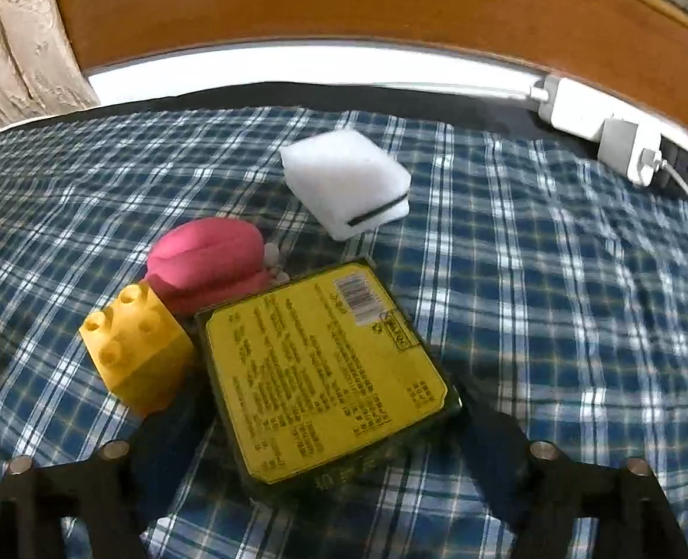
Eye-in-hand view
Work out how far point (443, 200) is from the camera's viewpoint.
A. 20.1 centimetres
B. 11.0 centimetres
Answer: A
Check which of point (54, 232) and point (334, 101) is farther from the camera.
A. point (54, 232)
B. point (334, 101)
Answer: B
Give me the depth of point (357, 85).
A. 55.6 centimetres
B. 29.1 centimetres
C. 15.3 centimetres
Answer: B
